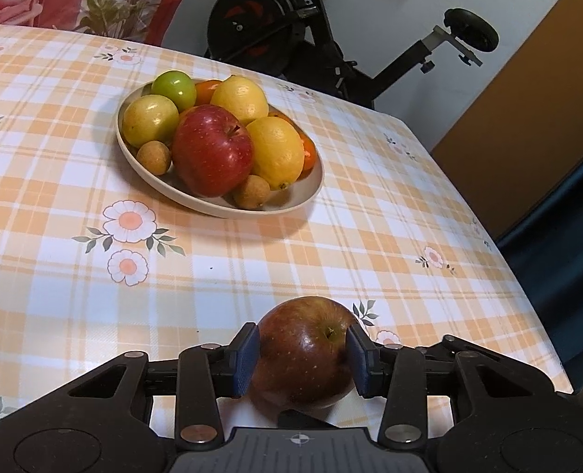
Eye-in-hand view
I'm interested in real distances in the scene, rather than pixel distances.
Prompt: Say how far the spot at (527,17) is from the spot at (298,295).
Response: Measured in 3D, the distance from the spot at (527,17) to the spot at (298,295) is 1455 millimetres.

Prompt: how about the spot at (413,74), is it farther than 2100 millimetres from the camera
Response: no

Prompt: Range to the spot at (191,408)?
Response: The distance between the lens and the spot at (191,408) is 69 millimetres.

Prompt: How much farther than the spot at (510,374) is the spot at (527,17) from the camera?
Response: The range offset of the spot at (527,17) beyond the spot at (510,374) is 845 millimetres.

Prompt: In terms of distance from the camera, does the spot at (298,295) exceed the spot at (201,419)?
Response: yes

